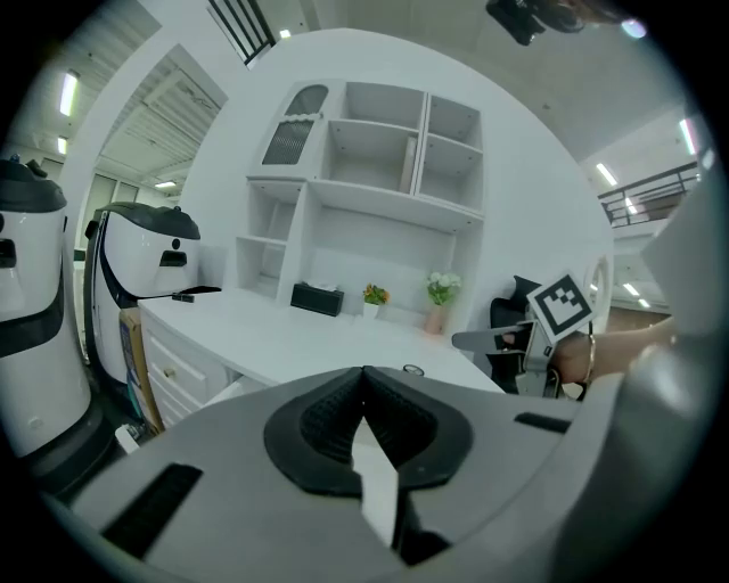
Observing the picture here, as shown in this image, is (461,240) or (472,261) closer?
(472,261)

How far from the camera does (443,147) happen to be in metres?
0.578

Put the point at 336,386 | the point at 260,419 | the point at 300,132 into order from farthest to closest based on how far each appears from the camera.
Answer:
the point at 300,132 > the point at 336,386 > the point at 260,419

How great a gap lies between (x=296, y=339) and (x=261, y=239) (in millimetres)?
433

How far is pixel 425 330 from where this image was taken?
2.421 feet

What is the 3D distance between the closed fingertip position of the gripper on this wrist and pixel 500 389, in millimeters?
444

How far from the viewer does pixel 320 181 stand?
1.882ft

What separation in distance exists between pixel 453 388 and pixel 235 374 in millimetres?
360

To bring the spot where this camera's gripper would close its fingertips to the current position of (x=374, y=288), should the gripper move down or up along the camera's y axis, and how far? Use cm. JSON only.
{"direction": "up", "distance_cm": 4.7}

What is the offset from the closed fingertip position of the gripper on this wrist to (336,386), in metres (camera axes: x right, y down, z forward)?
(-0.021, -0.003, -0.030)

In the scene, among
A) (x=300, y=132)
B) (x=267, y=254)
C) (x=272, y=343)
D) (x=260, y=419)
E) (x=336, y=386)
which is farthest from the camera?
(x=267, y=254)

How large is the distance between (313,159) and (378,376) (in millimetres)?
758

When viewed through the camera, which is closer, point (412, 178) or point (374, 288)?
point (412, 178)

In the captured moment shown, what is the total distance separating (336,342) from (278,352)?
16.7cm

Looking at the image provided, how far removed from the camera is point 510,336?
0.167 meters

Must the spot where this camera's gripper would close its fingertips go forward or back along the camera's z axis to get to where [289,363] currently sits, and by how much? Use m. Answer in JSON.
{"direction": "forward", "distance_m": 0.186}

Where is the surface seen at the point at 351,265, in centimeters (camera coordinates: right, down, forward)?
(-5.2, -10.5, 83.6)

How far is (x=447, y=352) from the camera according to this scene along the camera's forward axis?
0.549 metres

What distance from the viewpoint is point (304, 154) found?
55.8cm

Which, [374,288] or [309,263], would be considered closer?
[374,288]

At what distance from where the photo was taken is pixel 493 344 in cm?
18.0

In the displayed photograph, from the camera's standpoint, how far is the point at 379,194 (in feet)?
1.920

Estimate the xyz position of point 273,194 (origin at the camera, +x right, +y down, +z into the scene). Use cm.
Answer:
(-42.0, -44.5, 70.9)

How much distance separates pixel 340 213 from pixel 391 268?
0.377m

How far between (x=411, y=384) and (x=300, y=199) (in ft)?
2.244

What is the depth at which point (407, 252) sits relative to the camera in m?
0.817

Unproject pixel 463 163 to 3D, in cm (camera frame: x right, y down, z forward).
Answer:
(47.3, -58.2, 63.3)
